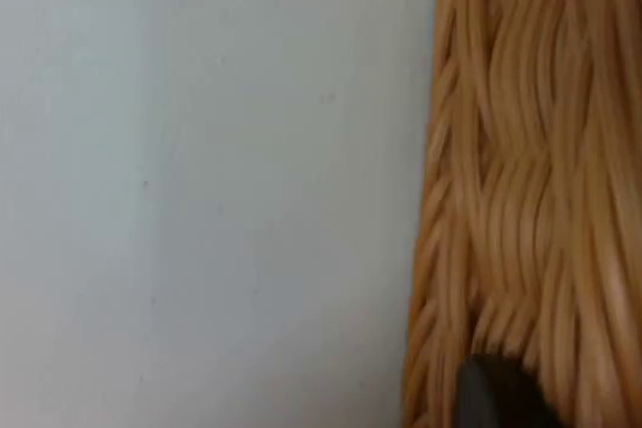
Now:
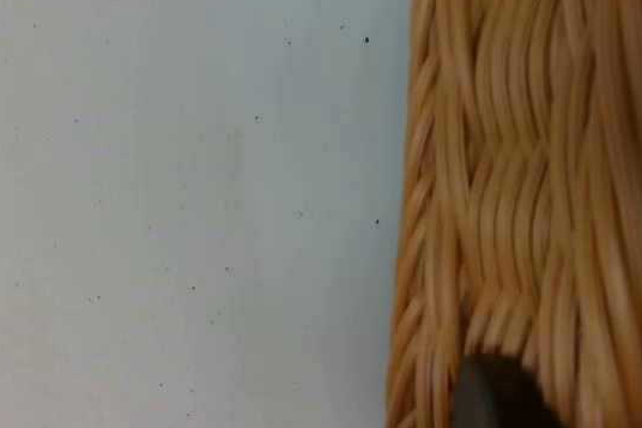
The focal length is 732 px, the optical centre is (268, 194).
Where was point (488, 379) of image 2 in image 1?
on the gripper
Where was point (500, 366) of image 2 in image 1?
on the gripper
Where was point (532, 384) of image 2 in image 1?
on the gripper
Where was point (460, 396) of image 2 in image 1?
on the gripper
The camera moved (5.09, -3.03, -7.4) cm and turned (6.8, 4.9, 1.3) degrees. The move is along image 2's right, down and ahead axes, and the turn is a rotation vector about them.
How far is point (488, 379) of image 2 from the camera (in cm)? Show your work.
Same point in image 1: it moves with the camera, so can't triangulate
Depth ≈ 10.6 cm
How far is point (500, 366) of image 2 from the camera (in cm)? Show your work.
Same point in image 1: it moves with the camera, so can't triangulate
Depth ≈ 10.9 cm
